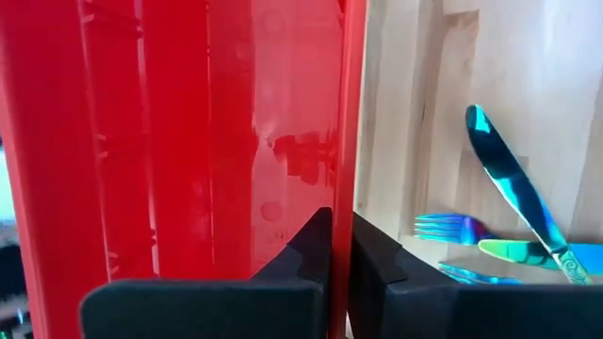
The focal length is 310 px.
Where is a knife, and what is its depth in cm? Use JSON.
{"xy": [507, 175], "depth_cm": 21.7}
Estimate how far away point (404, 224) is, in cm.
27.7
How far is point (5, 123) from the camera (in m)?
0.090
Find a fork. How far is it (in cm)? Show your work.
Location: (447, 227)
Edges: (454, 242), (458, 213)
Span in the image = √((458 - 454)² + (242 - 213)²) = 29 px
Actual span ≈ 2.5 cm
Distance from the camera = focal length · actual span / span in the image = 310 · 2.5 / 29 = 26.7 cm
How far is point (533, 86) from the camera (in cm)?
20.6
